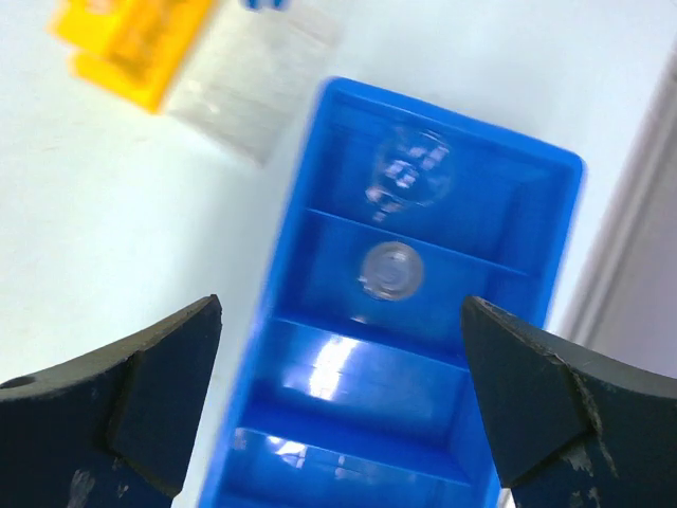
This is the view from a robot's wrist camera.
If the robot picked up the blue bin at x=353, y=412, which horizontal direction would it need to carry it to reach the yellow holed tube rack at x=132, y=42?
Left
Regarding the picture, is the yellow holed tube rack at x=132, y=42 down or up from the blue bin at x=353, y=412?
Up
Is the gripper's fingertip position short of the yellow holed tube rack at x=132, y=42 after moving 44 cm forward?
No
